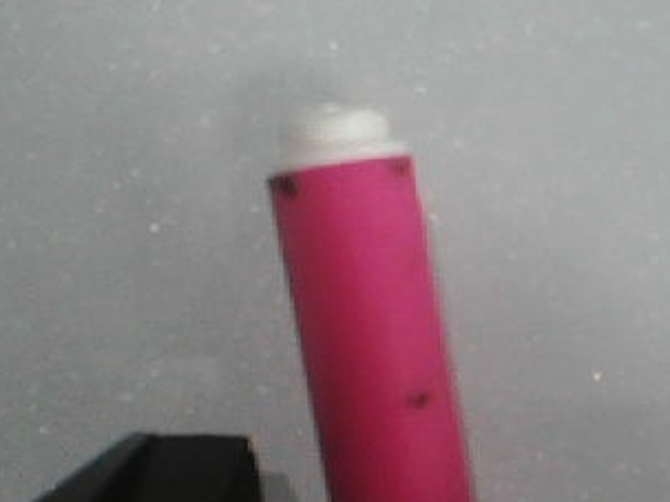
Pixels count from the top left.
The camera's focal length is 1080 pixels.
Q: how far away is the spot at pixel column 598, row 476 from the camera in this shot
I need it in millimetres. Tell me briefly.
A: Depth: 124 mm.
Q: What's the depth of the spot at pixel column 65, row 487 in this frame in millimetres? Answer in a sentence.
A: I'd say 100 mm.
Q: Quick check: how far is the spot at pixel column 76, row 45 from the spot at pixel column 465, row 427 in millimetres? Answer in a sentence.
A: It comes to 62 mm.
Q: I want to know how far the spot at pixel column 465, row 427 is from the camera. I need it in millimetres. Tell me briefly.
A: 125 mm.
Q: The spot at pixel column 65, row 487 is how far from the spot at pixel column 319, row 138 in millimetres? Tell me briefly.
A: Close to 41 mm.
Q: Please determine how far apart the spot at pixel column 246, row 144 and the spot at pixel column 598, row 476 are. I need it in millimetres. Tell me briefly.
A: ~56 mm
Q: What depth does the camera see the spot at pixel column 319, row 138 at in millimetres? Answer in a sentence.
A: The spot at pixel column 319, row 138 sits about 113 mm away.
